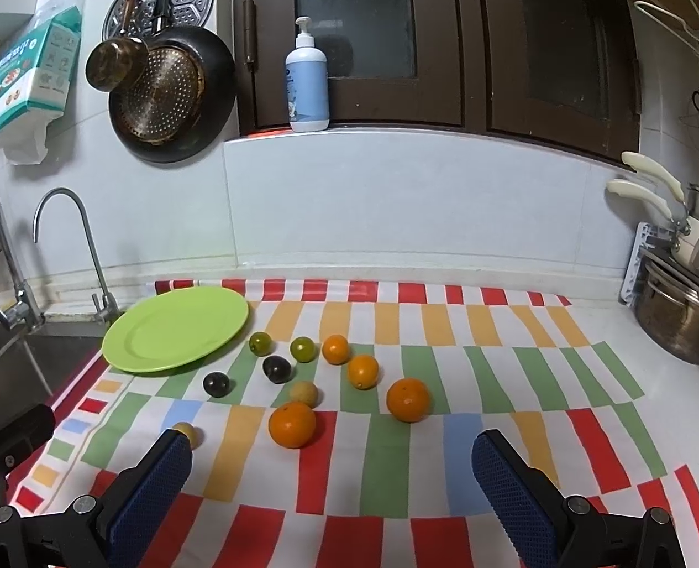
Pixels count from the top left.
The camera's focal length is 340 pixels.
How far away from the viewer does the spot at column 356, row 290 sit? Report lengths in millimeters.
about 516 mm

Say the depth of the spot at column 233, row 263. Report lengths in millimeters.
about 536 mm

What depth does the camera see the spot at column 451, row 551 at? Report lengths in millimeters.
about 171 mm

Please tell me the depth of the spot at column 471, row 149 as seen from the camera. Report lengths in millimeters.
about 449 mm

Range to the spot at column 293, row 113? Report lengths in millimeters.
about 449 mm

